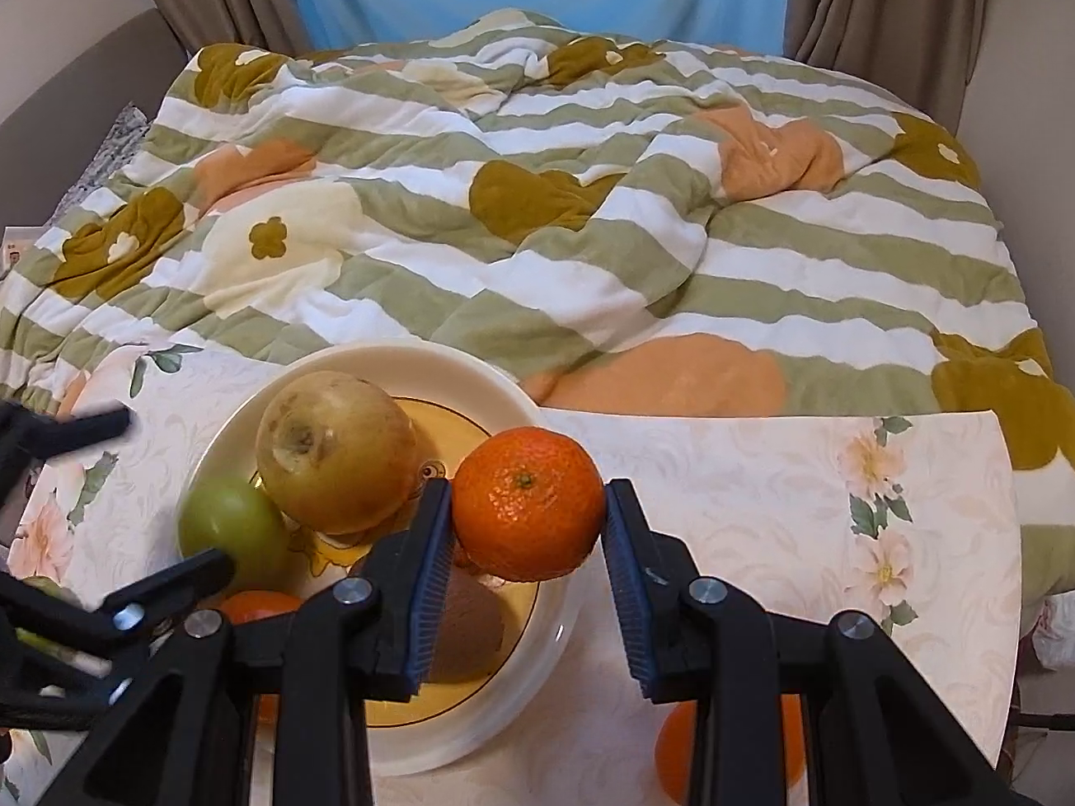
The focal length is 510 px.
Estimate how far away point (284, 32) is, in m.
1.064
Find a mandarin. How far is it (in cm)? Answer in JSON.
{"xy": [528, 506], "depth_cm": 10.0}
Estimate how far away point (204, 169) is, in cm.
72.0
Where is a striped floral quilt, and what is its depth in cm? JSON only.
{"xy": [565, 234], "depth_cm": 49.8}
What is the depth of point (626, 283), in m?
0.463
